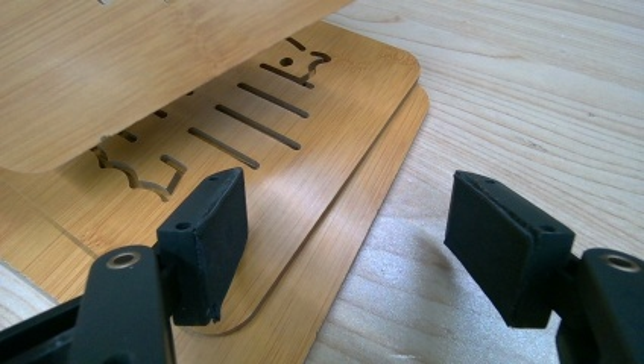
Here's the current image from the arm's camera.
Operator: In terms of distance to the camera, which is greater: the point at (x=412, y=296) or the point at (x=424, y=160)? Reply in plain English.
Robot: The farther one is the point at (x=424, y=160).
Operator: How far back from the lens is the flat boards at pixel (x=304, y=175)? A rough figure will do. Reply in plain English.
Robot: It's about 118 mm away.
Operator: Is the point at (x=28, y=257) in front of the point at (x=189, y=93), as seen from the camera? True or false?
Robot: true
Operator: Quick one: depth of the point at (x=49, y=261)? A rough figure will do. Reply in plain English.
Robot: Estimated at 102 mm.
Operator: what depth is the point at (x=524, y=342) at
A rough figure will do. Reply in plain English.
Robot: I'd say 97 mm.
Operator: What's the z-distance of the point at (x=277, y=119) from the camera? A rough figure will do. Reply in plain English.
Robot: Roughly 132 mm from the viewpoint.
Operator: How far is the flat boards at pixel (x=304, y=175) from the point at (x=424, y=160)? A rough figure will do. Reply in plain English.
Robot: Roughly 49 mm.
